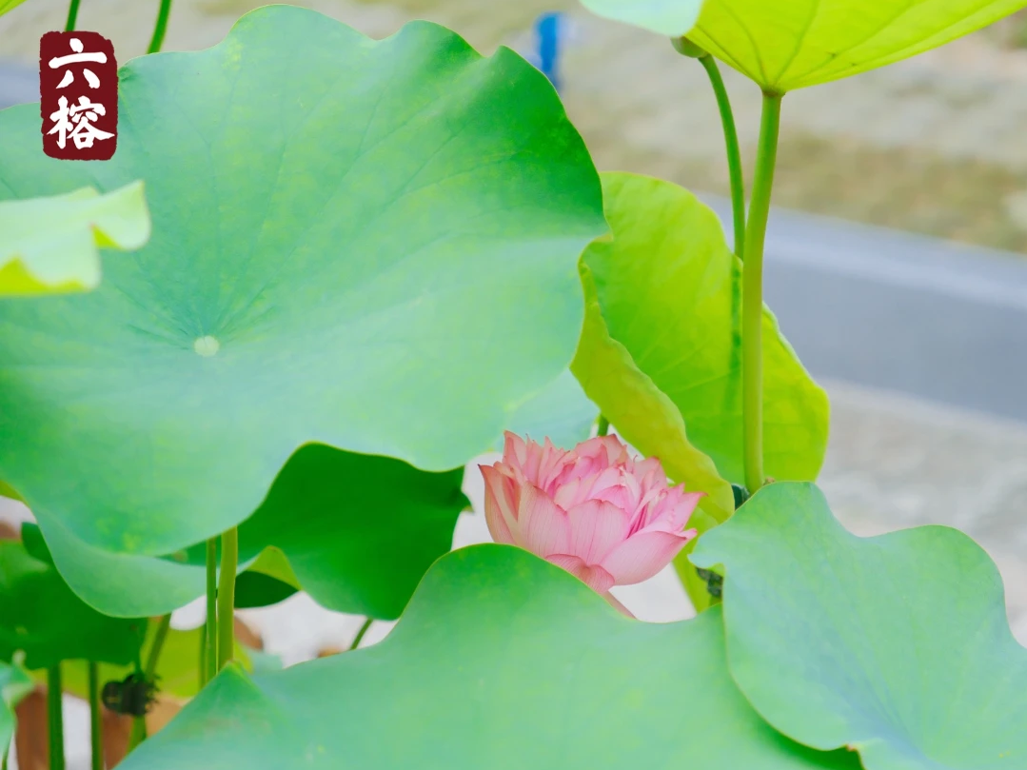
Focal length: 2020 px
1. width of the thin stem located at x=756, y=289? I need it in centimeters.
1
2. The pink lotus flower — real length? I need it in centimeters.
14
